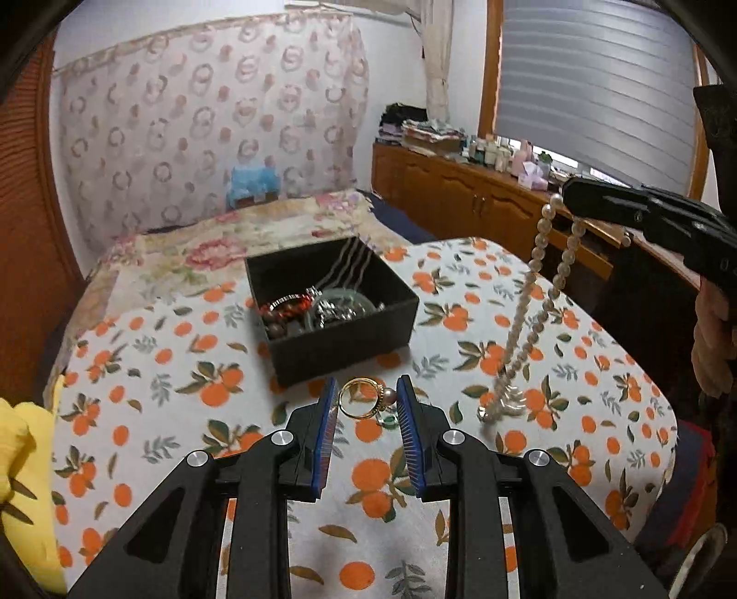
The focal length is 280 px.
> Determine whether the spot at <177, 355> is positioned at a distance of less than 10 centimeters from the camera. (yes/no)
No.
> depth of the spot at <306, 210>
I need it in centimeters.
Approx. 128.9 centimeters.
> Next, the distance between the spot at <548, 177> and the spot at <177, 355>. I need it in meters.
Approx. 1.775 meters.
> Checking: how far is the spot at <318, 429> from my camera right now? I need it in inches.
Approx. 3.4 inches.
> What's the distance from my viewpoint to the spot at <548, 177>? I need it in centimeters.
Approx. 123.9 centimeters.
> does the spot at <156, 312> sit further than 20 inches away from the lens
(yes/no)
No.
